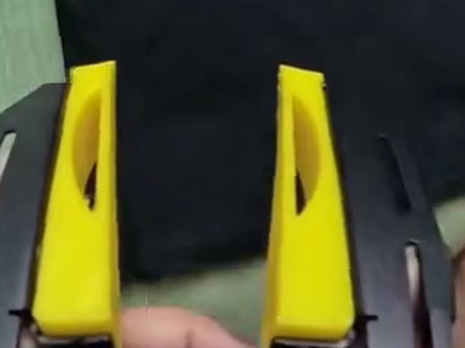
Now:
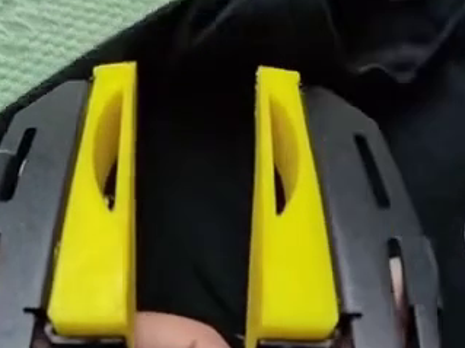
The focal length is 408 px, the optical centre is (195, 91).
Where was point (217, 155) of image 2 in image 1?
out of view
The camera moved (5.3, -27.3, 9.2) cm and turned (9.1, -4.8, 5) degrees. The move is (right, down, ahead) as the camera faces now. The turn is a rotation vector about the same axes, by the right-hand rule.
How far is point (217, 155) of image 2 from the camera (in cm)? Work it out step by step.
Match in image 1: out of view, so can't triangulate
Estimated depth ~ 21.9 cm
